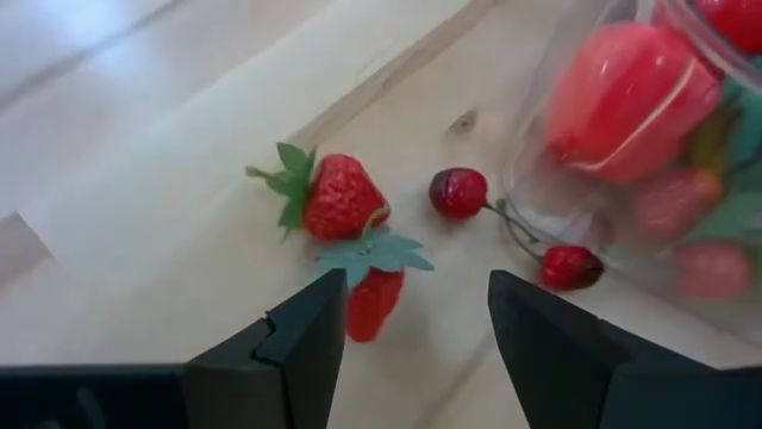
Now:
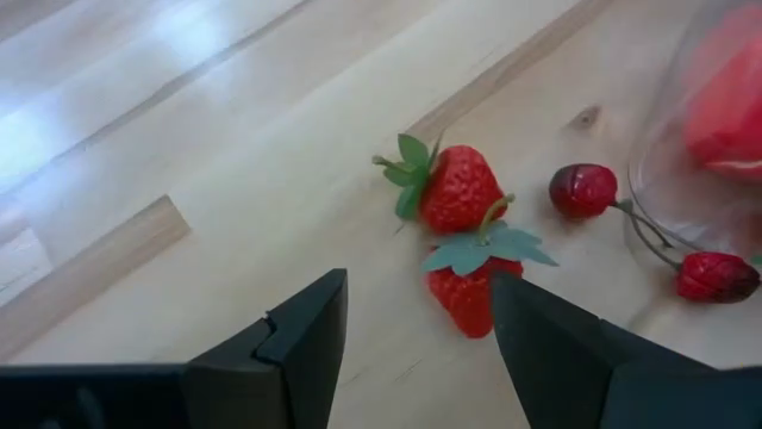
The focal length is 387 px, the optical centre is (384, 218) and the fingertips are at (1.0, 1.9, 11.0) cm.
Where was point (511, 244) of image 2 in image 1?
[391, 252]
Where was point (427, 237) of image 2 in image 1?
[312, 245]
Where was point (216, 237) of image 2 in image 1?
[83, 255]
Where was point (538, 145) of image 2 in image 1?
[421, 150]
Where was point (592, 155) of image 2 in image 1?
[469, 158]
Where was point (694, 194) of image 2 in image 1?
[555, 191]
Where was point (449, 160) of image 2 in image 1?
[324, 170]
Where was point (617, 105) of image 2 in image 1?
[493, 108]
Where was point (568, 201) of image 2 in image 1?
[444, 205]
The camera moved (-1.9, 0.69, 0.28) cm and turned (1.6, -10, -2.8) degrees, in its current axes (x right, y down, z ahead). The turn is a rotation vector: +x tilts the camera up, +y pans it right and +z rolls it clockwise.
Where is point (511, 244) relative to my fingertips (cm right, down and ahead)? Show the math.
In image 1: (391, 252)
Lens distortion: small
Without the rotation = (391, 252) rotated by (-1.6, 10, 2.8) degrees = (458, 266)
Disparity in x = 458 - 511 = -53 px
Pixels from centre = 458 - 384 = 74 px
Depth = (focal length * move right - pixels from centre * move ahead) / disparity = (387 * (-1.9) - 74 * 0.28) / (-53) = (-735.3 - 20.72) / (-53) = -756.02 / (-53) = 14.3 cm
Right of the camera = (x - centre x) * depth / focal length = (511 - 384) * 14.3 / 387 = 4.7 cm
Down from the camera = (y - centre y) * depth / focal length = (244 - 218) * 14.3 / 387 = 1.0 cm
From the fingertips = (right, down, depth) - fingertips = (4.7, 1.0, 14.3) - (1.0, 1.9, 11.0) = (3.7, -0.9, 3.3) cm
Between the fingers? no
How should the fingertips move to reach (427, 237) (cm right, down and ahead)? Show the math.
In image 1: (312, 245)
Lens distortion: small
Without the rotation = (312, 245) rotated by (-1.6, 10, 2.8) degrees = (379, 253)
Disparity in x = 379 - 427 = -48 px
Pixels from centre = 379 - 384 = -5 px
Depth = (focal length * move right - pixels from centre * move ahead) / disparity = (387 * (-1.9) - (-5) * 0.28) / (-48) = (-735.3 - (-1.4)) / (-48) = -733.9 / (-48) = 15.3 cm
Right of the camera = (x - centre x) * depth / focal length = (427 - 384) * 15.3 / 387 = 1.7 cm
Down from the camera = (y - centre y) * depth / focal length = (237 - 218) * 15.3 / 387 = 0.8 cm
From the fingertips = (right, down, depth) - fingertips = (1.7, 0.8, 15.3) - (1.0, 1.9, 11.0) = (0.7, -1.1, 4.3) cm
Between the fingers? no
